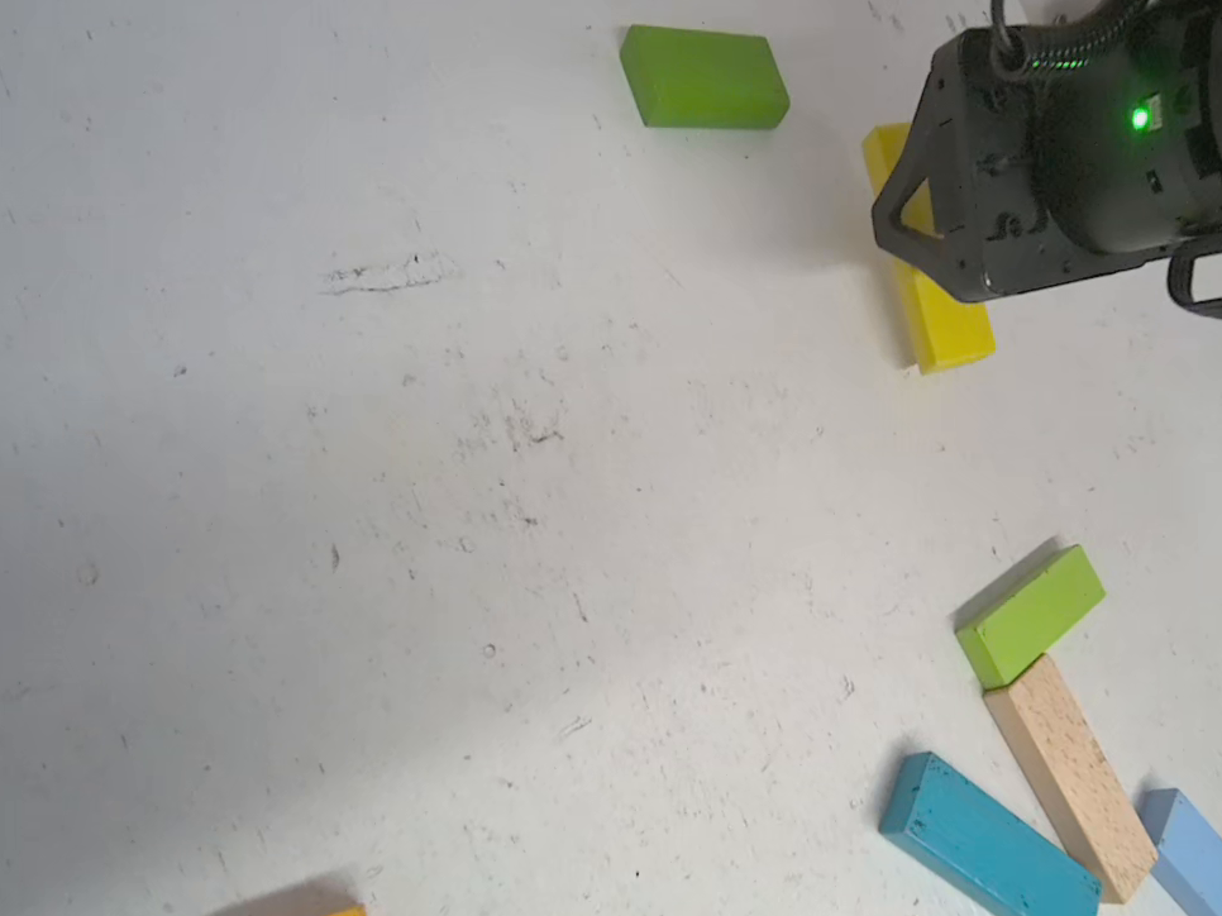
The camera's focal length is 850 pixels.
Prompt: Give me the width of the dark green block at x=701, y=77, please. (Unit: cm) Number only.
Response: 3.5

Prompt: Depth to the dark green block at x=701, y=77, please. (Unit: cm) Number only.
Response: 32.0

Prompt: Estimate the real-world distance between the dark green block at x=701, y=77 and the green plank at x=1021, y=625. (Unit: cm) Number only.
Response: 23.1

